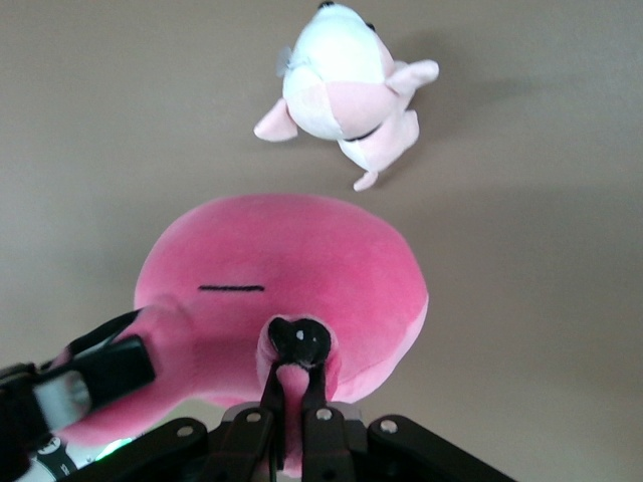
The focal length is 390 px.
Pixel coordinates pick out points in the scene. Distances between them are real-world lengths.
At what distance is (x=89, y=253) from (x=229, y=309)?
2.217ft

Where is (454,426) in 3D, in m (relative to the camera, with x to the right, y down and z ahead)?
(0.190, 0.267, 0.561)

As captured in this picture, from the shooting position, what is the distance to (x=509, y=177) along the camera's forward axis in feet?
1.446

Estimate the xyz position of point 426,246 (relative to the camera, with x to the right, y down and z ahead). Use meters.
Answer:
(0.131, 0.005, 0.499)

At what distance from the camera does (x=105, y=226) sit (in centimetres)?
69.5

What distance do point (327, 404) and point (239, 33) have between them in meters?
0.511

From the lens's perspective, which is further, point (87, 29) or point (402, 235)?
point (87, 29)

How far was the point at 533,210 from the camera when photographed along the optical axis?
442 mm

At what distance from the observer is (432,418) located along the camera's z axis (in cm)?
57.0

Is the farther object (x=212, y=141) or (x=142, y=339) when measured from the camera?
(x=212, y=141)

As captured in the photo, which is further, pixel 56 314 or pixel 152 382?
pixel 56 314

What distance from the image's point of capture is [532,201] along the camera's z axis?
44.0 centimetres

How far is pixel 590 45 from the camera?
0.381 m

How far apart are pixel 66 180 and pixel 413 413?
71.2 centimetres

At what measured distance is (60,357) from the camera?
0.528ft

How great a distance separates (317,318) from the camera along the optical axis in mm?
158

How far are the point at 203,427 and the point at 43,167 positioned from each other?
788 millimetres

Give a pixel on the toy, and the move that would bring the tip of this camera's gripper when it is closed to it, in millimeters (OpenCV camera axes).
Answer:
[292, 261], offset (-5, -50, 31)
